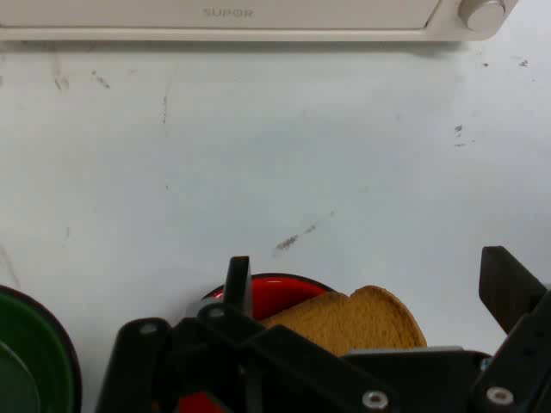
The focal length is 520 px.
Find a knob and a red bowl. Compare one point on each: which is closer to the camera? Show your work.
Knob: at (480, 15), depth: about 50.9 cm
Red bowl: at (276, 292), depth: about 37.5 cm
Compare the depths: 37.5 < 50.9
Closer: red bowl
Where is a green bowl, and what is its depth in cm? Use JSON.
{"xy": [39, 361], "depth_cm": 34.5}
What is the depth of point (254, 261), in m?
0.441
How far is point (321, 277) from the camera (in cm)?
44.5
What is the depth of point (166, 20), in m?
0.481
